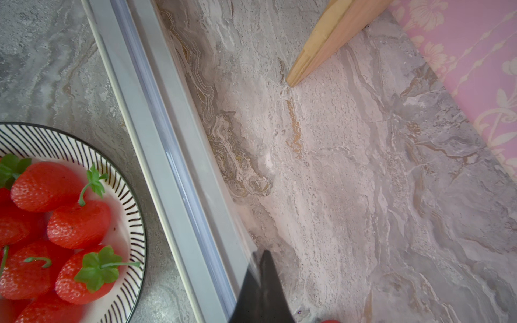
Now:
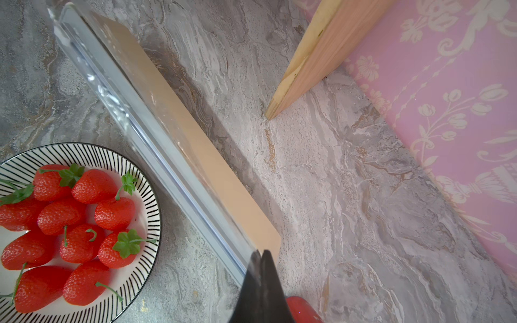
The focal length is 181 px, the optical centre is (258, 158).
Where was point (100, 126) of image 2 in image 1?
[56, 99]
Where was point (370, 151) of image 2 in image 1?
[424, 128]
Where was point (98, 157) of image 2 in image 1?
[50, 144]
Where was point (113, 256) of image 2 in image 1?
[77, 290]
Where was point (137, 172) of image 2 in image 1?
[107, 165]
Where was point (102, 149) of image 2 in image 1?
[52, 133]
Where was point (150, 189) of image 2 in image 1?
[128, 189]
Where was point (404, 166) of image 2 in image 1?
[467, 146]
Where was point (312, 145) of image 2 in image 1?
[350, 121]
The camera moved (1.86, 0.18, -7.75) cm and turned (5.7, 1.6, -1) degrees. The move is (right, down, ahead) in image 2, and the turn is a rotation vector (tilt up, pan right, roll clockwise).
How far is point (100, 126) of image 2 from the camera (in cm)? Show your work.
Same point in image 1: (56, 99)
Lens distortion: small
With the camera's turn undone = (56, 99) rotated by (-5.7, -1.6, 1) degrees = (51, 113)
Shift in x = 51 − 100 = -49 px
Pixels from centre = 51 − 258 = -207 px
Depth = (focal length × move right − pixels from centre × move ahead) / shift = (181 × 1.86 − (-207) × (-7.75)) / (-49) = (336.66 − 1604.25) / (-49) = -1267.59 / (-49) = 25.9 cm
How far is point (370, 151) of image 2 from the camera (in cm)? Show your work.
Same point in image 1: (424, 128)
Lens distortion: small
With the camera's turn undone = (424, 128) rotated by (-5.7, -1.6, 1) degrees = (414, 150)
Shift in x = 414 − 370 = 44 px
Pixels from centre = 414 − 258 = 156 px
Depth = (focal length × move right − pixels from centre × move ahead) / shift = (181 × 1.86 − 156 × (-7.75)) / 44 = (336.66 − (-1209)) / 44 = 1545.66 / 44 = 35.1 cm
